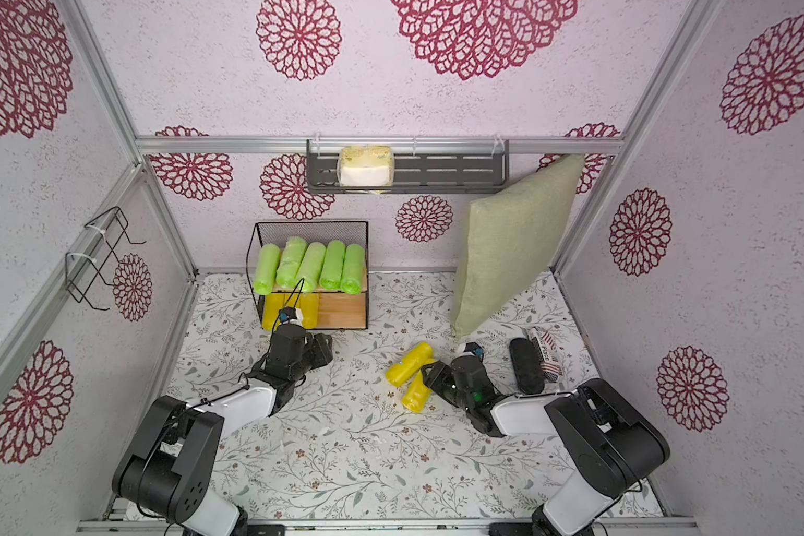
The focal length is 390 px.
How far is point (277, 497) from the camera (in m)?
0.815
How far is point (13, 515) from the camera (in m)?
0.637
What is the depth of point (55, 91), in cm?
72.0
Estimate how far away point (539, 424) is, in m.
0.594
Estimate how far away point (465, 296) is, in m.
0.993
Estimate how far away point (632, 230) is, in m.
0.963
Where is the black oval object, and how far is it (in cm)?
(527, 363), 99.8 cm
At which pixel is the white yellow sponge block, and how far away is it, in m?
(361, 167), 0.926 m
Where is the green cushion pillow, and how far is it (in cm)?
(511, 235), 86.2 cm
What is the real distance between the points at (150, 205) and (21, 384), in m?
0.563
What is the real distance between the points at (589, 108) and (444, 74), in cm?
35.9
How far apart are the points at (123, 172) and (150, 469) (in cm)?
76.8
